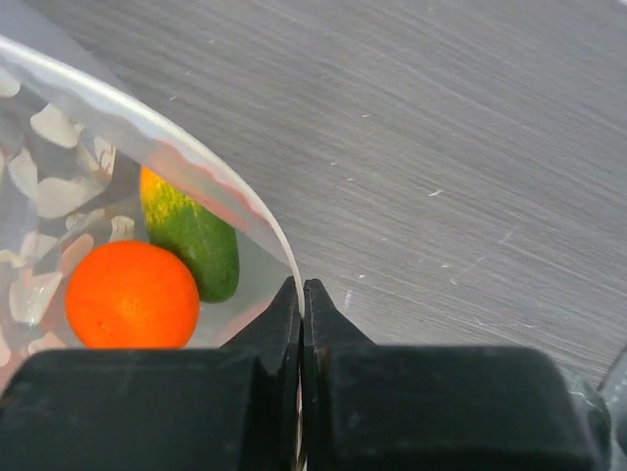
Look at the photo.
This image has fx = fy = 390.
is point (142, 28) nearer to camera compared to point (591, 371) Answer: yes
Tell me how far into the scene point (556, 241) sits, measured from the camera. Report lengths in mm. Leave out the unit. Answer: 408
For this image, is point (373, 326) less than 600 millimeters away from the camera? Answer: yes
How distant is point (373, 326) from point (142, 28)? Report lengths in mm. Leave out the unit. Answer: 334
Point (363, 235) and point (306, 199): distance? Report lengths in mm. Leave out the unit. Answer: 64
Estimate the camera's range to point (363, 235). Report lengths in mm. Leave out the unit. Answer: 362
How far into the scene is point (306, 199), counting from the camera? Report lengths in mm. Leave out the unit. Answer: 352
Report the depth value at point (415, 50). Report lengths in mm. Leave out the unit. Answer: 384
